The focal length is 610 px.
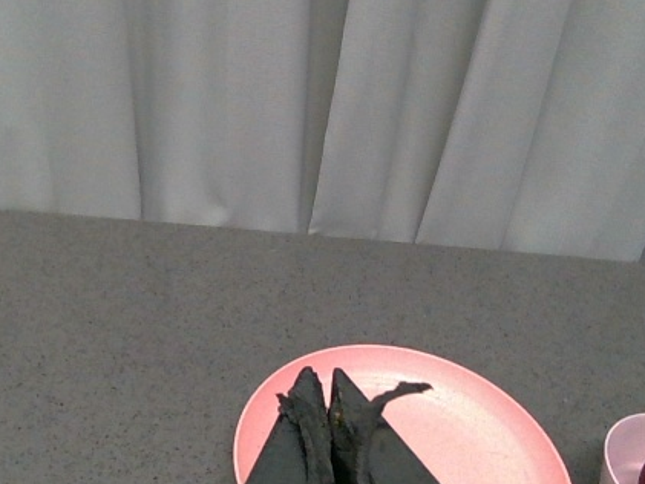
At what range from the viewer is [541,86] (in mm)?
642

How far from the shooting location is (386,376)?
506mm

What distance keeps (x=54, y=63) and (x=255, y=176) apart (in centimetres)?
24.5

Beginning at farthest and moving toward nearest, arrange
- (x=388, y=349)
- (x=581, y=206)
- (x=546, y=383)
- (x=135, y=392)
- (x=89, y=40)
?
(x=581, y=206) > (x=89, y=40) > (x=546, y=383) > (x=388, y=349) > (x=135, y=392)

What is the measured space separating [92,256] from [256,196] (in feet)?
0.646

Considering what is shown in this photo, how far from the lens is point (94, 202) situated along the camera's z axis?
71.3 centimetres

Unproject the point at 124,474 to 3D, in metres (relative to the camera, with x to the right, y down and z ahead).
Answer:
(-0.138, 0.162, 0.406)

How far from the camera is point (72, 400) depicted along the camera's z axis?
46.1 cm

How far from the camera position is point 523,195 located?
723 mm

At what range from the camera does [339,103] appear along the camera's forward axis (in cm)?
64.3

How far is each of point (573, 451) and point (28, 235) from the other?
58.2 cm

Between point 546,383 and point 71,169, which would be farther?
point 71,169

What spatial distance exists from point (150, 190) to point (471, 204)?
0.369 metres

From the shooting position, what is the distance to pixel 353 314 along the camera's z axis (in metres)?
0.603

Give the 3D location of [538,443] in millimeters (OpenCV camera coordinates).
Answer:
(154, 145, 448)

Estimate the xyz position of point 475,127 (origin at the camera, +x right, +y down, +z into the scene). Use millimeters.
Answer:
(157, -117, 661)

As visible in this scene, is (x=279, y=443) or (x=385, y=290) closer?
(x=279, y=443)

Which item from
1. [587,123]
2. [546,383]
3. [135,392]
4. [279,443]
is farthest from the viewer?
[587,123]

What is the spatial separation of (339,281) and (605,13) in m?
0.361

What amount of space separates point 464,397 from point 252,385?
0.171 metres

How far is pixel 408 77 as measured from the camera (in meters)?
0.648

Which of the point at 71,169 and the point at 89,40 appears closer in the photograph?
the point at 89,40

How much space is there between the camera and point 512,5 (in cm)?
59.9
